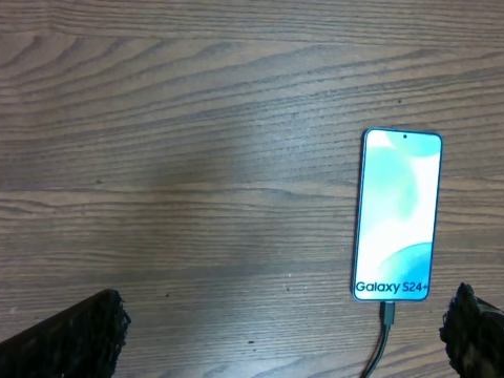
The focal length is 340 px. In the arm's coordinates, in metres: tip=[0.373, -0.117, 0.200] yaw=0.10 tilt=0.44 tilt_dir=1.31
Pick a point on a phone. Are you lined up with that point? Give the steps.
Phone: pixel (401, 159)
Spot straight below the gripper: (251, 216)
Error right in the image ≈ 0.133 m
Error up in the image ≈ 0.052 m
Image right, in the arm's axes = (cos(yaw), sin(yaw)) = (cos(0.10), sin(0.10)) = (0.995, 0.100)
Image up, in the arm's axes = (-sin(yaw), cos(yaw)) = (-0.100, 0.995)
Move = error right * image right + error up * image up = 0.133 * (0.995, 0.100) + 0.052 * (-0.100, 0.995) = (0.127, 0.065) m
Goal = tip + move = (0.373, -0.117) + (0.127, 0.065) = (0.500, -0.052) m
Length of the move = sqrt(0.127^2 + 0.065^2) = 0.143 m
Lined up (within 0.02 m)? 0.143 >= 0.02, so no
